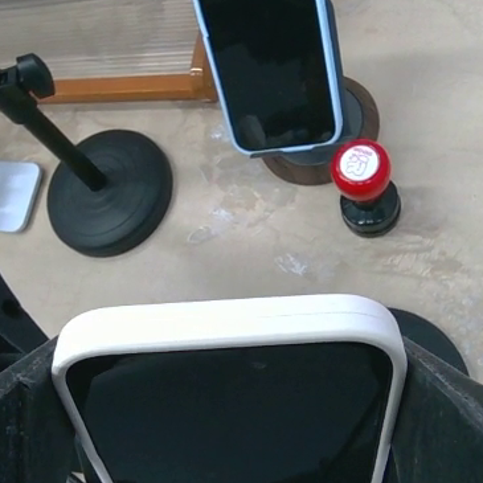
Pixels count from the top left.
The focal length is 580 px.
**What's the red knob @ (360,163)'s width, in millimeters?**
33mm

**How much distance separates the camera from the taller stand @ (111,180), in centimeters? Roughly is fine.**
47cm

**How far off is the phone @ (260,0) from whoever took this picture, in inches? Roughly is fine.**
13in

